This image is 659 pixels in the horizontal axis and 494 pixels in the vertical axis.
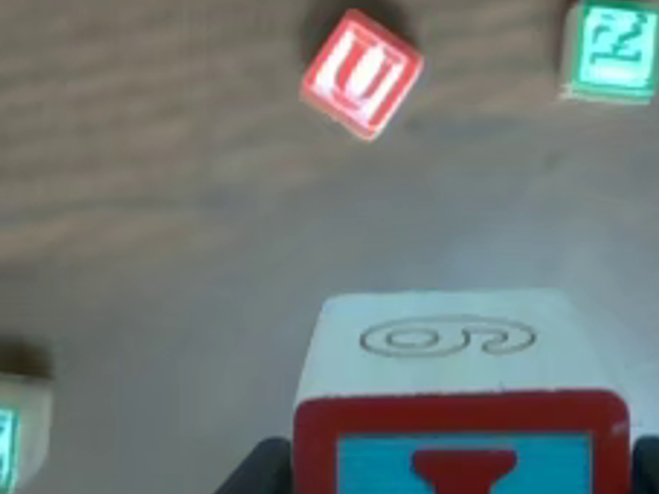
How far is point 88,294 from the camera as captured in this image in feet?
1.183

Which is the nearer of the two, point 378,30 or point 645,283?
point 378,30

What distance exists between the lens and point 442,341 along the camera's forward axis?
93 millimetres

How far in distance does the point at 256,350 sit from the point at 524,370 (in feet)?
0.910

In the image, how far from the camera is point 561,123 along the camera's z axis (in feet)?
1.093

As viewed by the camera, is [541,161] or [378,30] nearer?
[378,30]

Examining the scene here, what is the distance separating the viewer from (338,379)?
0.086 m

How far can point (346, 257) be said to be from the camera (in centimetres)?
34.8

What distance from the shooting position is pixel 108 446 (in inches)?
14.47

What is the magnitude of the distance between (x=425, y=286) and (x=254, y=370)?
7.0 cm

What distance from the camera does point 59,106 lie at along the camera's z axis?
0.352 meters

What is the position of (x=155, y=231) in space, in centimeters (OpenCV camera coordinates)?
(-6.2, -0.7, 35.5)

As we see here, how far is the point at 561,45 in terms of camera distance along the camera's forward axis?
1.074 ft

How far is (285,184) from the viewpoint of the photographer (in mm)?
347

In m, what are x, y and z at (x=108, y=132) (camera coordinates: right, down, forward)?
(-0.079, -0.042, 0.351)

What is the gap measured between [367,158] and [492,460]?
10.49 inches

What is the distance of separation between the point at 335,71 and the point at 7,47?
4.95 inches

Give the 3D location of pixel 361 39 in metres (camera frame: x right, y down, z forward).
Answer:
(0.011, -0.068, 0.307)

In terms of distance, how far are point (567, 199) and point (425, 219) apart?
5.2cm

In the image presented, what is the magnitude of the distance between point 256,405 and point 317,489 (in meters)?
0.280
